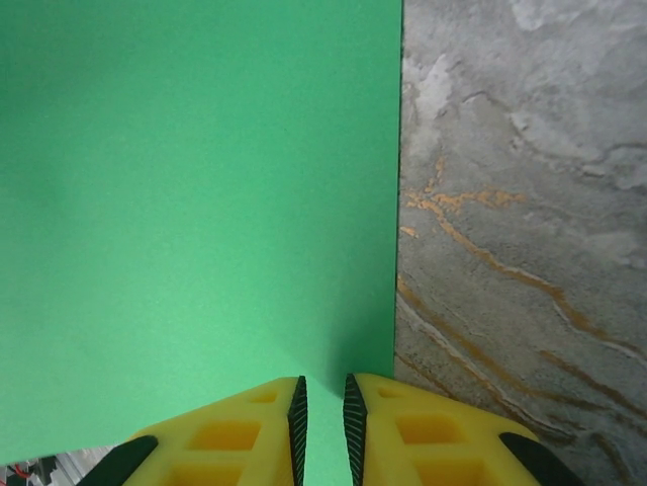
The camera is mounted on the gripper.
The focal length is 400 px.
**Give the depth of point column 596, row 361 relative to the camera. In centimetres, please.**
6.0 cm, roughly.

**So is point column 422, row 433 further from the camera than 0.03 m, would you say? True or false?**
true

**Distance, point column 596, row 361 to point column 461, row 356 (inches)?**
They're about 0.9 in apart.

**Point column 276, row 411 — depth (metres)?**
Approximately 0.071 m.

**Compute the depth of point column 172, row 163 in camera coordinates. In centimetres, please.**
Maybe 9.5 cm.

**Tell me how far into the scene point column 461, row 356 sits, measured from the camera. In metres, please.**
Maybe 0.074 m.

